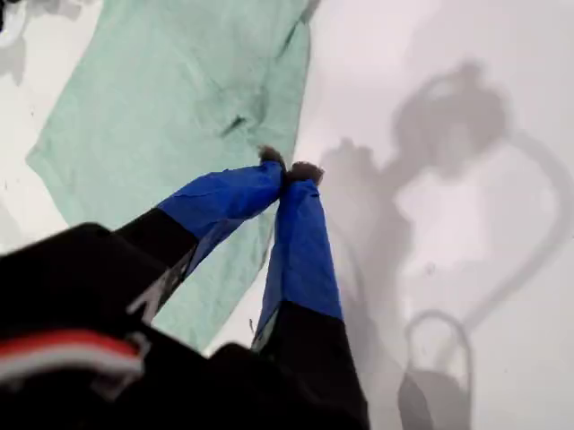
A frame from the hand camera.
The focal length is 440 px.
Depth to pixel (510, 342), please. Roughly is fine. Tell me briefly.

Depth: 23 cm.

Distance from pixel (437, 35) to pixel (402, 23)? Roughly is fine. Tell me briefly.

Roughly 2 cm in a straight line.

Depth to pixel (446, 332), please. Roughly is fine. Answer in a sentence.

It's about 25 cm away.

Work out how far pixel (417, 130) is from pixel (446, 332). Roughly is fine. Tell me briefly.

About 12 cm.

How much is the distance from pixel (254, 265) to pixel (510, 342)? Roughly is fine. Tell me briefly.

Looks like 17 cm.

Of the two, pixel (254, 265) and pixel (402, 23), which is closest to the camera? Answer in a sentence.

Pixel (402, 23) is closer to the camera.

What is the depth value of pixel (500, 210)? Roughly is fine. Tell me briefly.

23 cm, roughly.

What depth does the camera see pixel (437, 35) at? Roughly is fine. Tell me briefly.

Roughly 25 cm.

